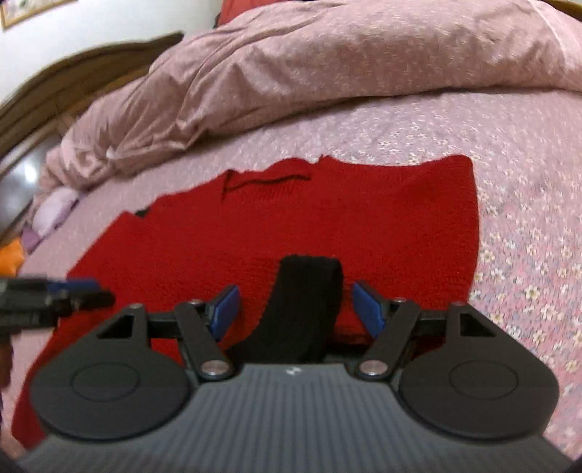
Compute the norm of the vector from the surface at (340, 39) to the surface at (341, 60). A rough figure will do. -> Around 4cm.
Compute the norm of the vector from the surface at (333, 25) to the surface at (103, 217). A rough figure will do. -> Around 58cm.
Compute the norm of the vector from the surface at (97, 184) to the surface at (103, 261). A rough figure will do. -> Around 62cm.
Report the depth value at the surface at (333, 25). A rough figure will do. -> 36cm, roughly.
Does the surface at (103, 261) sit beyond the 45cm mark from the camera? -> no
